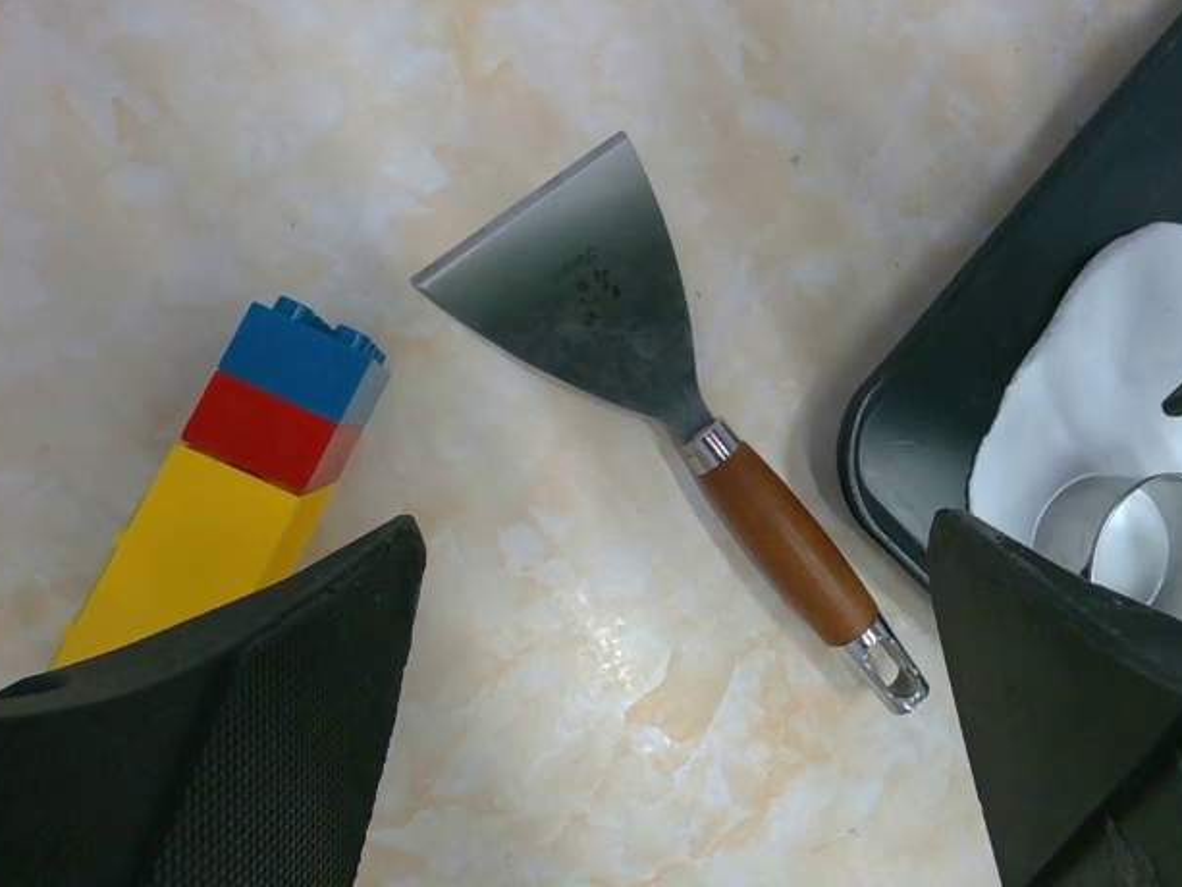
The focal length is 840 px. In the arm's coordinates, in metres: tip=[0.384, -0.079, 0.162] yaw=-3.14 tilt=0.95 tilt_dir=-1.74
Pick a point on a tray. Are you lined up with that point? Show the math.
Tray: pixel (1175, 159)
Where the gripper would land, going straight down: (586, 506)
Error right in the picture: about 0.250 m
Error up in the picture: about 0.147 m
Picture right, in the arm's axes = (cos(yaw), sin(yaw)) = (cos(-3.14), sin(-3.14)) = (-1.000, -0.002)
Picture up, in the arm's axes = (-sin(yaw), cos(yaw)) = (0.002, -1.000)
Move = error right * picture right + error up * picture up = 0.250 * (-1.000, -0.002) + 0.147 * (0.002, -1.000) = (-0.250, -0.147) m
Target = tip + move = (0.384, -0.079) + (-0.250, -0.147) = (0.134, -0.226) m
Length of the move = sqrt((-0.250)^2 + (-0.147)^2) = 0.290 m
Lined up (within 0.02 m)? 0.290 >= 0.02, so no
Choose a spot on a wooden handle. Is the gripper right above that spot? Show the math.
Wooden handle: pixel (772, 521)
Where the gripper would land, going straight down: (586, 506)
Error right in the picture: about 0.060 m
Error up in the picture: about -0.004 m
Picture right, in the arm's axes = (cos(yaw), sin(yaw)) = (cos(-3.14), sin(-3.14)) = (-1.000, -0.002)
Picture up, in the arm's axes = (-sin(yaw), cos(yaw)) = (0.002, -1.000)
Move = error right * picture right + error up * picture up = 0.060 * (-1.000, -0.002) + (-0.004) * (0.002, -1.000) = (-0.060, 0.004) m
Target = tip + move = (0.384, -0.079) + (-0.060, 0.004) = (0.324, -0.075) m
Length of the move = sqrt((-0.060)^2 + 0.004^2) = 0.060 m
Lined up (within 0.02 m)? 0.060 >= 0.02, so no
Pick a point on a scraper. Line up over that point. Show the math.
Scraper: pixel (562, 284)
Where the gripper would land, going straight down: (586, 506)
Error right in the picture: about -0.010 m
Error up in the picture: about 0.076 m
Picture right, in the arm's axes = (cos(yaw), sin(yaw)) = (cos(-3.14), sin(-3.14)) = (-1.000, -0.002)
Picture up, in the arm's axes = (-sin(yaw), cos(yaw)) = (0.002, -1.000)
Move = error right * picture right + error up * picture up = -0.010 * (-1.000, -0.002) + 0.076 * (0.002, -1.000) = (0.010, -0.076) m
Target = tip + move = (0.384, -0.079) + (0.010, -0.076) = (0.394, -0.155) m
Length of the move = sqrt(0.010^2 + (-0.076)^2) = 0.077 m
Lined up to begin with (within 0.02 m)? 0.077 >= 0.02, so no
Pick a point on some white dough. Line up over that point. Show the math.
White dough: pixel (1157, 299)
Where the gripper would land, going straight down: (586, 506)
Error right in the picture: about 0.232 m
Error up in the picture: about 0.083 m
Picture right, in the arm's axes = (cos(yaw), sin(yaw)) = (cos(-3.14), sin(-3.14)) = (-1.000, -0.002)
Picture up, in the arm's axes = (-sin(yaw), cos(yaw)) = (0.002, -1.000)
Move = error right * picture right + error up * picture up = 0.232 * (-1.000, -0.002) + 0.083 * (0.002, -1.000) = (-0.232, -0.083) m
Target = tip + move = (0.384, -0.079) + (-0.232, -0.083) = (0.152, -0.162) m
Length of the move = sqrt((-0.232)^2 + (-0.083)^2) = 0.246 m
Lined up to begin with (within 0.02 m)? 0.246 >= 0.02, so no
